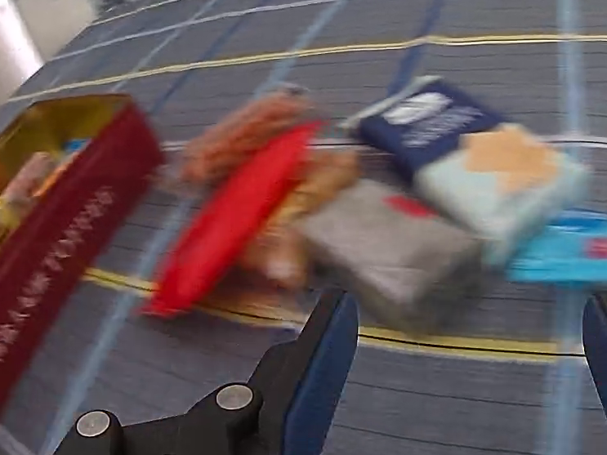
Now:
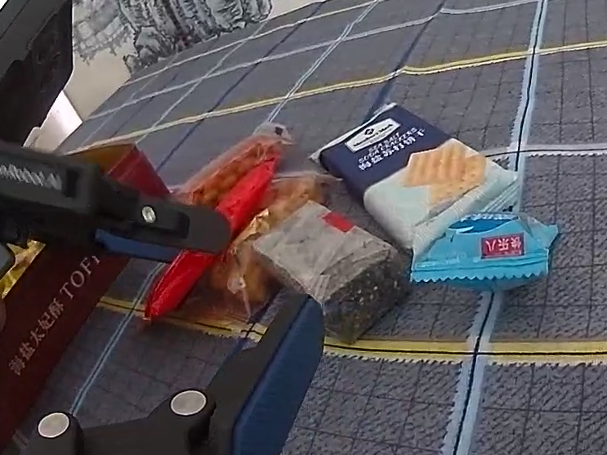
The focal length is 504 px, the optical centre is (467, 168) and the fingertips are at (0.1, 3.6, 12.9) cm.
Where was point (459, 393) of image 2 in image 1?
[548, 394]
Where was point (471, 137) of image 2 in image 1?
[522, 121]
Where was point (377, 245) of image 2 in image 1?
[465, 238]
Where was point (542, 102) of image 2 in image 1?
[588, 92]
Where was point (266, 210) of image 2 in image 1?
[304, 184]
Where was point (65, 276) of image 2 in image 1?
[49, 246]
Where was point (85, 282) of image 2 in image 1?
[73, 253]
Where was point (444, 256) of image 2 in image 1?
[545, 254]
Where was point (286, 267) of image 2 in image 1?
[354, 256]
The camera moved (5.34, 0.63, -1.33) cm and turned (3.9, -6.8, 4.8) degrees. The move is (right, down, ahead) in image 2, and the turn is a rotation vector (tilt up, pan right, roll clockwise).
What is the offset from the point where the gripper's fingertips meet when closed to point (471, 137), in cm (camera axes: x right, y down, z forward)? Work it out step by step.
Same point in image 1: (522, 121)
Lens distortion: small
Without the rotation = (522, 121) rotated by (-3.9, 6.8, -4.8) degrees = (580, 148)
Disparity in x = 580 − 471 = 109 px
Pixels from centre = 580 − 467 = 113 px
Depth = (focal length × move right − pixels from centre × move ahead) ÷ disparity = (504 × 5.34 − 113 × (-1.33)) ÷ 109 = (2691.36 − (-150.29)) ÷ 109 = 2841.65 ÷ 109 = 26.1 cm
Right of the camera = (x − centre x) × depth ÷ focal length = (471 − 467) × 26.1 ÷ 504 = 0.2 cm
Down from the camera = (y − centre y) × depth ÷ focal length = (137 − 168) × 26.1 ÷ 504 = -1.6 cm
Offset = (right, down, depth) − fingertips = (0.2, -1.6, 26.1) − (0.1, 3.6, 12.9) = (0.1, -5.2, 13.2) cm
Would closing now pinch that exact spot? no
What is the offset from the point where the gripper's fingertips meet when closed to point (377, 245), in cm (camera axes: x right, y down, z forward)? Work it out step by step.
Same point in image 1: (465, 238)
Lens distortion: small
Without the rotation = (465, 238) rotated by (-3.9, 6.8, -4.8) degrees = (533, 271)
Disparity in x = 533 − 377 = 156 px
Pixels from centre = 533 − 467 = 66 px
Depth = (focal length × move right − pixels from centre × move ahead) ÷ disparity = (504 × 5.34 − 66 × (-1.33)) ÷ 156 = (2691.36 − (-87.78)) ÷ 156 = 2779.14 ÷ 156 = 17.8 cm
Right of the camera = (x − centre x) × depth ÷ focal length = (377 − 467) × 17.8 ÷ 504 = -3.2 cm
Down from the camera = (y − centre y) × depth ÷ focal length = (245 − 168) × 17.8 ÷ 504 = 2.7 cm
Offset = (right, down, depth) − fingertips = (-3.2, 2.7, 17.8) − (0.1, 3.6, 12.9) = (-3.3, -0.9, 4.9) cm
Would closing now pinch that exact spot? no
